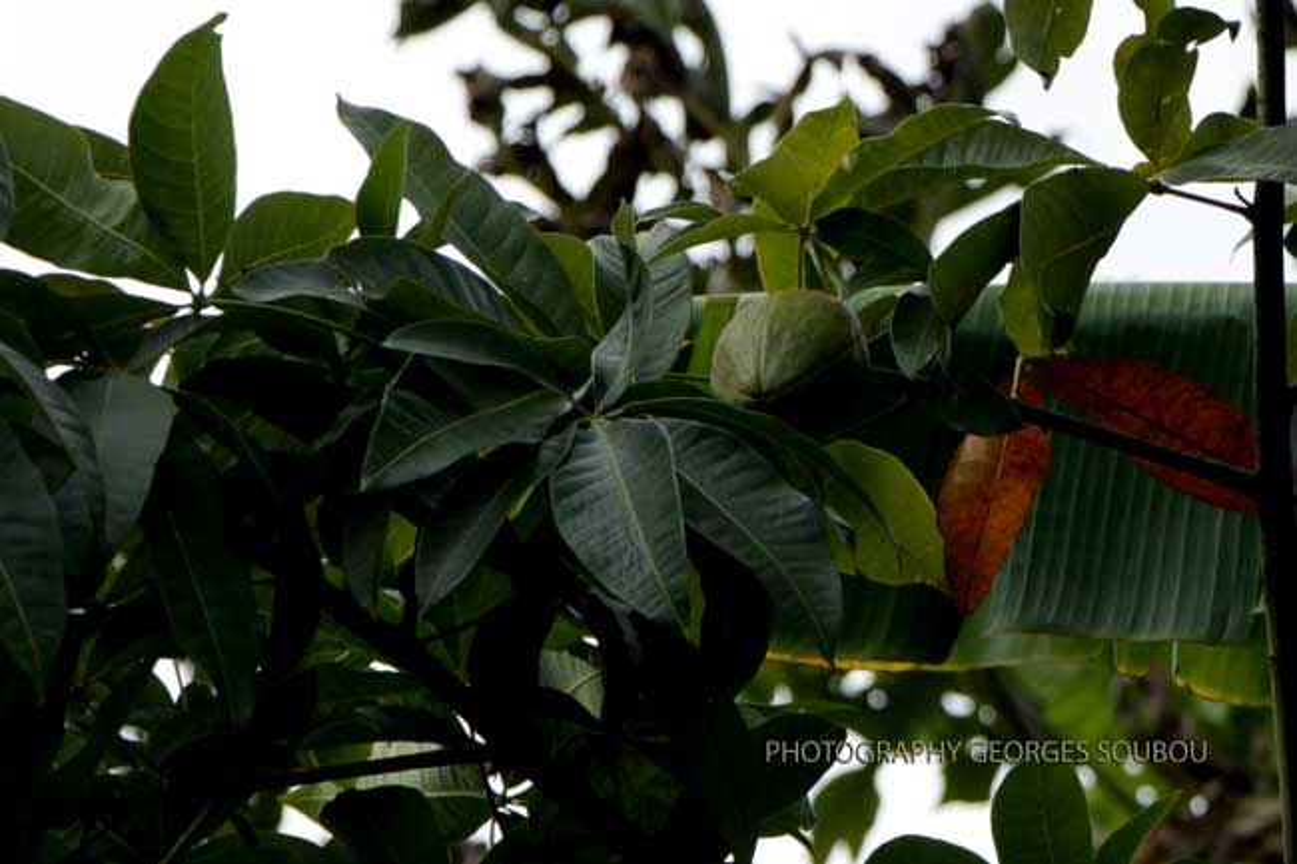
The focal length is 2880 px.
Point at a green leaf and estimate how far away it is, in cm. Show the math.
Location: (1124, 491)
Edge pixels: (1116, 635), (1148, 284)
Apparent span = √((1148 − 1116)² + (635 − 284)²) = 352 px
Actual span ≈ 32.6 cm
Distance = focal length × actual span / apparent span = 2880 × 32.6 / 352 = 266.7 cm
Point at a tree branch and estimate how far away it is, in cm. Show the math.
Location: (1142, 447)
Edge pixels: (1014, 406), (1256, 485)
Apparent span = √((1256 − 1014)² + (485 − 406)²) = 255 px
Actual span ≈ 17.2 cm
Distance = focal length × actual span / apparent span = 2880 × 17.2 / 255 = 194.3 cm
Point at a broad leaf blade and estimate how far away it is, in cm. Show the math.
Location: (204, 579)
Edge pixels: (172, 455), (242, 725)
Apparent span = √((242 − 172)² + (725 − 455)²) = 279 px
Actual span ≈ 16.3 cm
Distance = focal length × actual span / apparent span = 2880 × 16.3 / 279 = 168.3 cm
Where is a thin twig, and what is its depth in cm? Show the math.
Location: (372, 767)
Edge pixels: (240, 791), (489, 751)
Apparent span = √((489 − 240)² + (791 − 751)²) = 252 px
Actual span ≈ 16.5 cm
Distance = focal length × actual span / apparent span = 2880 × 16.5 / 252 = 188.6 cm
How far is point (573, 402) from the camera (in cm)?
179.9
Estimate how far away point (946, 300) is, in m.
1.895
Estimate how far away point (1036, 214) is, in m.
1.843
